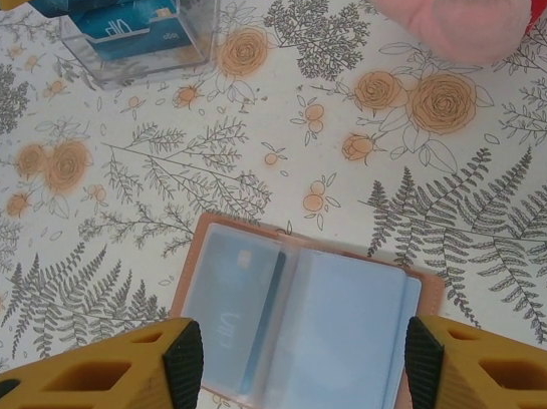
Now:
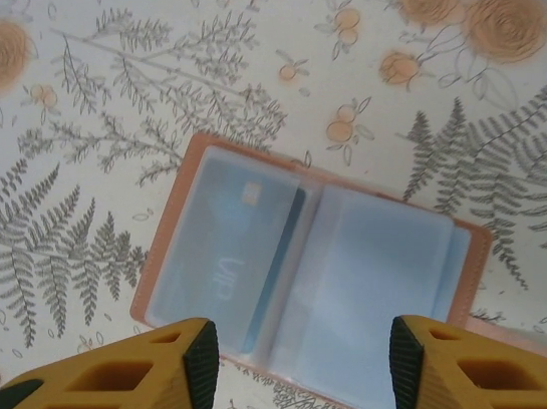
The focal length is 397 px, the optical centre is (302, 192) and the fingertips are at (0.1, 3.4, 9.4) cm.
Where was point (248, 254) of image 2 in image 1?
[243, 309]
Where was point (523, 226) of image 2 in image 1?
[472, 272]
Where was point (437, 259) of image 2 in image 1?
[393, 305]
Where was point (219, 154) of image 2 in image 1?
[219, 229]
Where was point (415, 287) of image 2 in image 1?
[379, 330]
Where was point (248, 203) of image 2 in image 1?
[242, 267]
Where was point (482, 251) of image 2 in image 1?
[435, 297]
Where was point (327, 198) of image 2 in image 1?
[303, 259]
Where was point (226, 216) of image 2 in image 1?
[225, 278]
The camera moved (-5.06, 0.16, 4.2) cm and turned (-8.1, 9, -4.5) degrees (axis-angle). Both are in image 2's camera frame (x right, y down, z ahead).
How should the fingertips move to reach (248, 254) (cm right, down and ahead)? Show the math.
Same point in image 1: (243, 309)
Lens distortion: small
With the camera's turn undone = (243, 309) rotated by (8.1, -9, 4.5) degrees = (173, 246)
Parallax in x = 173 - 248 = -75 px
Pixels from centre = 173 - 302 = -129 px
Depth = (focal length * move right - pixels from centre * move ahead) / parallax = (397 * (-5.06) - (-129) * 4.2) / (-75) = (-2008.82 - (-541.8)) / (-75) = -1467.02 / (-75) = 19.6 cm
Right of the camera = (x - centre x) * depth / focal length = (248 - 302) * 19.6 / 397 = -2.7 cm
Down from the camera = (y - centre y) * depth / focal length = (254 - 192) * 19.6 / 397 = 3.1 cm
From the fingertips = (right, down, depth) - fingertips = (-2.7, 3.1, 19.6) - (0.1, 3.4, 9.4) = (-2.8, -0.3, 10.2) cm
Between the fingers? no
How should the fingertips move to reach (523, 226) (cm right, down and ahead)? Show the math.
Same point in image 1: (472, 272)
Lens distortion: small
With the camera's turn undone = (472, 272) rotated by (8.1, -9, 4.5) degrees = (396, 222)
Parallax in x = 396 - 523 = -127 px
Pixels from centre = 396 - 302 = 94 px
Depth = (focal length * move right - pixels from centre * move ahead) / parallax = (397 * (-5.06) - 94 * 4.2) / (-127) = (-2008.82 - 394.8) / (-127) = -2403.62 / (-127) = 18.9 cm
Right of the camera = (x - centre x) * depth / focal length = (523 - 302) * 18.9 / 397 = 10.5 cm
Down from the camera = (y - centre y) * depth / focal length = (226 - 192) * 18.9 / 397 = 1.6 cm
From the fingertips = (right, down, depth) - fingertips = (10.5, 1.6, 18.9) - (0.1, 3.4, 9.4) = (10.4, -1.8, 9.5) cm
Between the fingers? no
